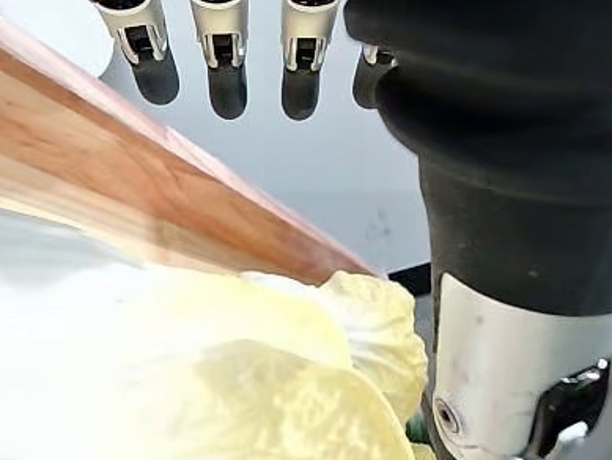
How far does the point at 346,408 lie from the point of view of this shot (cm)? A rough figure will do. Use a full sentence.
The point at 346,408 has a depth from the camera of 16cm.

How far does the point at 538,317 sit from the point at 178,163 (cm)? A rough figure will do. Use a full sentence.
distance from the point at 178,163 to the point at 538,317 is roughly 21cm

nearer the camera? the point at 27,353 or the point at 131,46
Use a full sentence.
Of the point at 27,353 and the point at 131,46, the one in front from the camera's view is the point at 27,353.

what depth is the point at 419,150 at
In cm, please. A rough figure will do. Use a full sentence.
Relative to the camera, the point at 419,150 sits at a depth of 7cm.

Which is closest to the camera between the point at 178,163 and the point at 294,60? Use a full sentence.
In the depth comparison of the point at 178,163 and the point at 294,60, the closer one is the point at 294,60.

What is the true 3D distance from the point at 27,353 to the point at 346,408 (cm)? A rough figure will do. Use a full sentence.
From the point at 27,353 to the point at 346,408 it is 10cm.

Depth of the point at 538,317 from the viewer (cm)? A rough figure will do. Use a full sentence.
The point at 538,317 is at a depth of 9cm.

